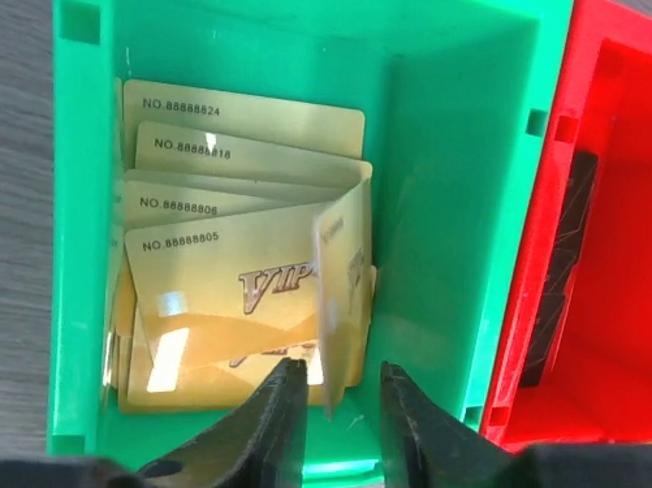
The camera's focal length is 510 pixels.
what depth is the tan card seen at 167,147 at
Answer: 169 millimeters.
I'm curious how wide the tan card seen at 167,147 is.
Answer: 13 millimeters.
How long is the tan card seen at 167,147 please?
Answer: 84 millimeters.
